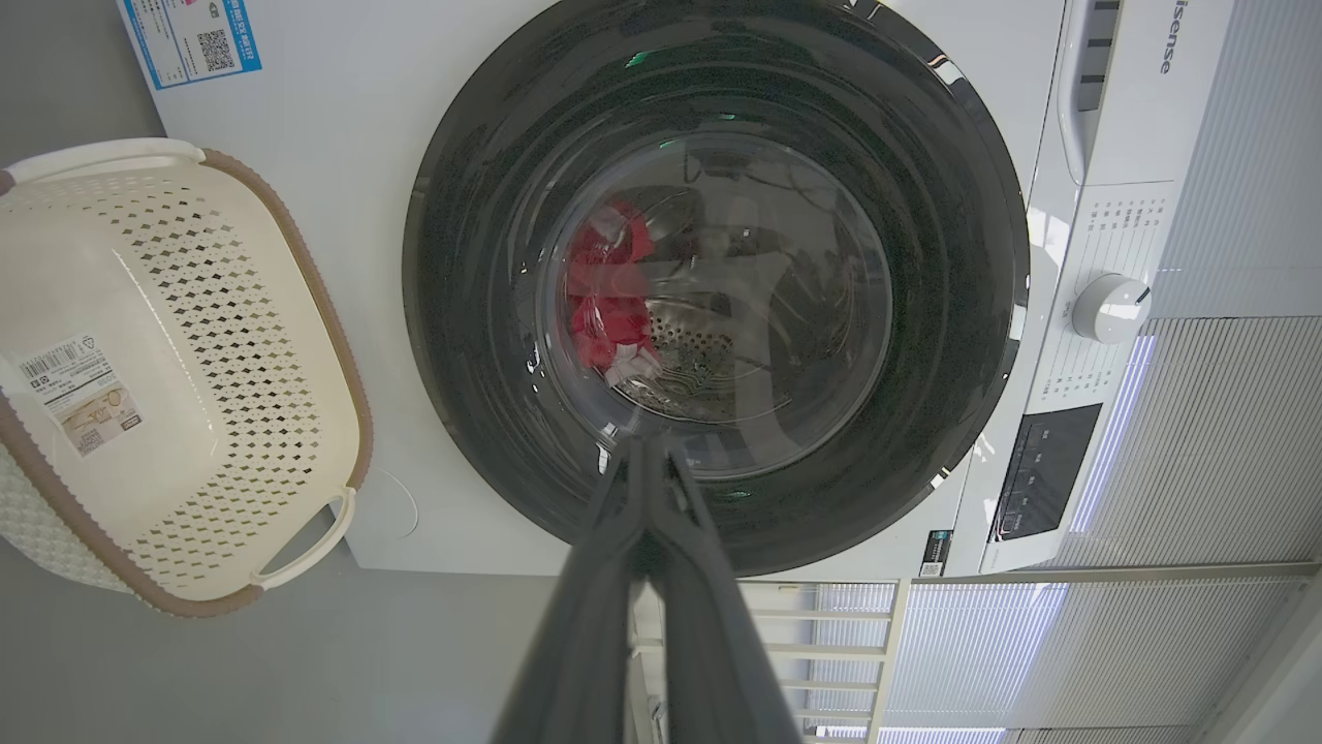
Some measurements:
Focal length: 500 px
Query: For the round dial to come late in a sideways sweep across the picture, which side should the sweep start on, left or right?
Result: left
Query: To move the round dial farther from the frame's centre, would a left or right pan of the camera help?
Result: left
